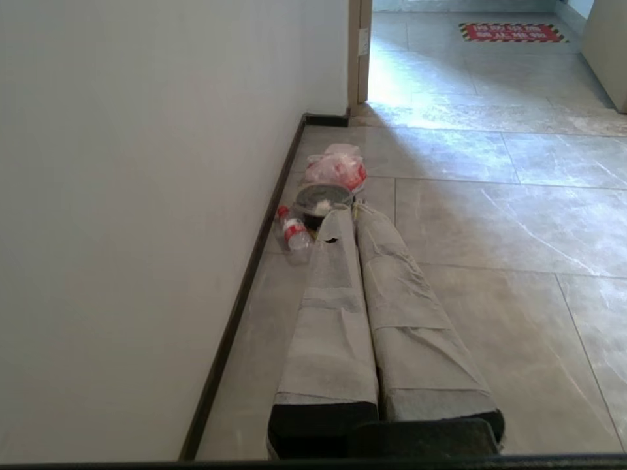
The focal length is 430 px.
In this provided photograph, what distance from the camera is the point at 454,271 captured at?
1090mm

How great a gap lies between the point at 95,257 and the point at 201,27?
0.441m

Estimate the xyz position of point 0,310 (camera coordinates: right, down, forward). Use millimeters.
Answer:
(-260, 63, 352)

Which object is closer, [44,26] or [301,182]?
[44,26]

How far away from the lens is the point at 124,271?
531 mm

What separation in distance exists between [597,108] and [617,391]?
4.679ft

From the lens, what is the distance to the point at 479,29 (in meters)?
2.730

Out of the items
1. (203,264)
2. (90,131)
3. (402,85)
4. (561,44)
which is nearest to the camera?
(90,131)

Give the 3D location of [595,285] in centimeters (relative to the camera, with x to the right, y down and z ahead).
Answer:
(69.7, 12.5, 103.9)

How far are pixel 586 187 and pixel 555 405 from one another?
0.835 metres

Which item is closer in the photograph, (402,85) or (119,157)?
(119,157)

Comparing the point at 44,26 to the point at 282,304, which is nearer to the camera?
the point at 44,26

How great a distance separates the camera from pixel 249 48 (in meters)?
0.960

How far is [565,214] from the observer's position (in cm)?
125.5

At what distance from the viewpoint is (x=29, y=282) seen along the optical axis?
0.380m

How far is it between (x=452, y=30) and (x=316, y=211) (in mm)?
2188

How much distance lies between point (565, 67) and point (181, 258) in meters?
2.312

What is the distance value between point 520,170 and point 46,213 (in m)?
1.439

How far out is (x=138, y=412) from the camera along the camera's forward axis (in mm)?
585

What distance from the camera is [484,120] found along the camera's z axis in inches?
68.73

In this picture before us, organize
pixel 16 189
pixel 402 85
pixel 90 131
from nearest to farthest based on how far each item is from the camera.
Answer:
pixel 16 189
pixel 90 131
pixel 402 85

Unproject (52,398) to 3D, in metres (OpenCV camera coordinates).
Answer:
(-0.259, 0.163, 0.419)

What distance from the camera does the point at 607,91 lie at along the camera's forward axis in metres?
1.880
